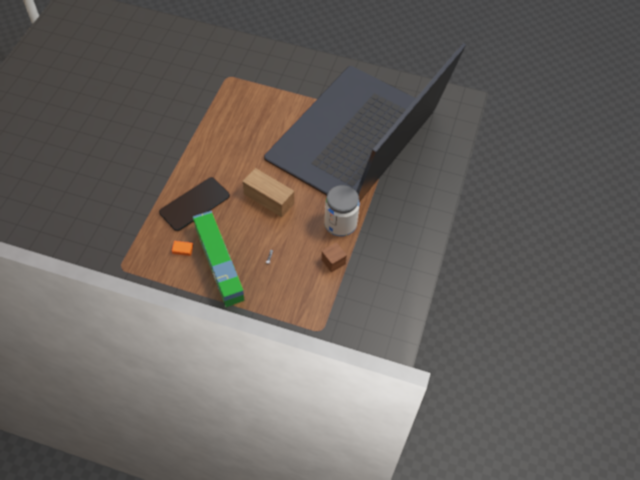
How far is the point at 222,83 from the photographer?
1.793m

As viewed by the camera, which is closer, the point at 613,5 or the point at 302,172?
the point at 302,172

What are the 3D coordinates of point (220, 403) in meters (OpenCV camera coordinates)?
(-0.160, 0.263, 1.197)

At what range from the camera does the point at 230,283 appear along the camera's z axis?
1443 millimetres

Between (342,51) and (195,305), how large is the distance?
6.498ft

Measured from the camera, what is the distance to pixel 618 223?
2.364 meters

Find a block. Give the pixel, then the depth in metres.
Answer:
[182, 248], 1.521 metres

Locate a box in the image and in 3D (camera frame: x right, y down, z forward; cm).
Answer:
(219, 259), at (-19.9, 3.9, 147.1)

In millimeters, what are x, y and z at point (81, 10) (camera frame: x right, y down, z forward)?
(-616, -593, 1921)

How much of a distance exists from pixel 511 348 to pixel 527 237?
1.289 ft

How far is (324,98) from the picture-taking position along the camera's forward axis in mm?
1758

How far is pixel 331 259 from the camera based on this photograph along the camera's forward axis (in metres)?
1.488

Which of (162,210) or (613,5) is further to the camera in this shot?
(613,5)

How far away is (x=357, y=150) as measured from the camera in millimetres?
1673

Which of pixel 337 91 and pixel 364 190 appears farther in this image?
pixel 337 91

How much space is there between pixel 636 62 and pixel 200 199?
1935mm

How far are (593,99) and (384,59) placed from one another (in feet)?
2.499

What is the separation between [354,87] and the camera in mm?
1780

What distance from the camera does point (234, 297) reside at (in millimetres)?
1445
